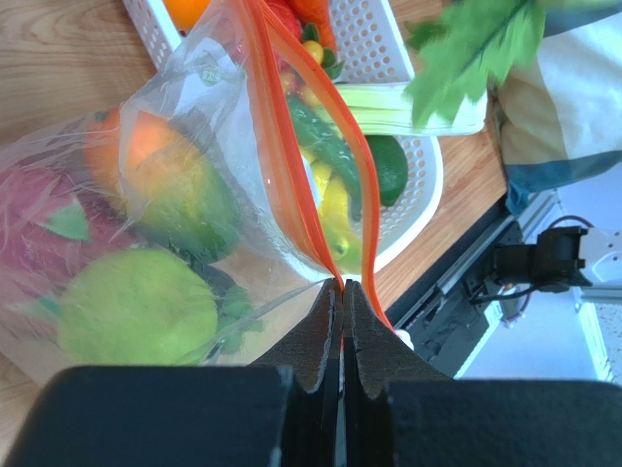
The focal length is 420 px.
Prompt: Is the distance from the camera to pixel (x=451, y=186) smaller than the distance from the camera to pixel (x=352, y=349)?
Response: No

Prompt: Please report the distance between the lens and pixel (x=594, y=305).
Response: 36.3 inches

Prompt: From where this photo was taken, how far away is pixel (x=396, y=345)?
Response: 3.5 inches

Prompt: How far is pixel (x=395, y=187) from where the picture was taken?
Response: 17.7 inches

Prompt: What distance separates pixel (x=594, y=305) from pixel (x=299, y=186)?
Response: 41.3 inches

